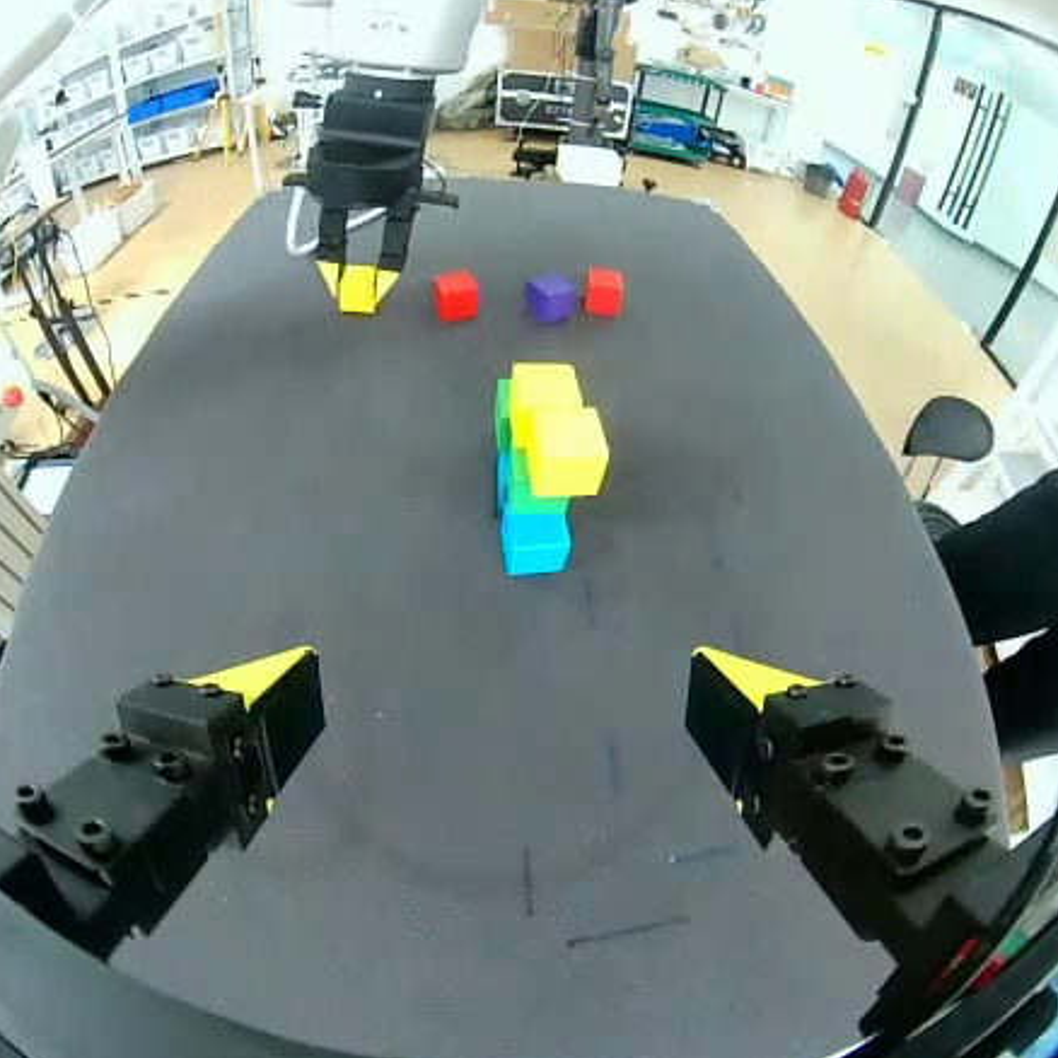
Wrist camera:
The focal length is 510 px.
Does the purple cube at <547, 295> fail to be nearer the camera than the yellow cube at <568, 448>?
yes
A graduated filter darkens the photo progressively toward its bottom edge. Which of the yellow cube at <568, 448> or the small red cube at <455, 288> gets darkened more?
the yellow cube
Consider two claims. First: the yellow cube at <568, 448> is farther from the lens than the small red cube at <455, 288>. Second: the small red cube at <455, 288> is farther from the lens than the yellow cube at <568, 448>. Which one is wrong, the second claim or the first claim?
the first claim
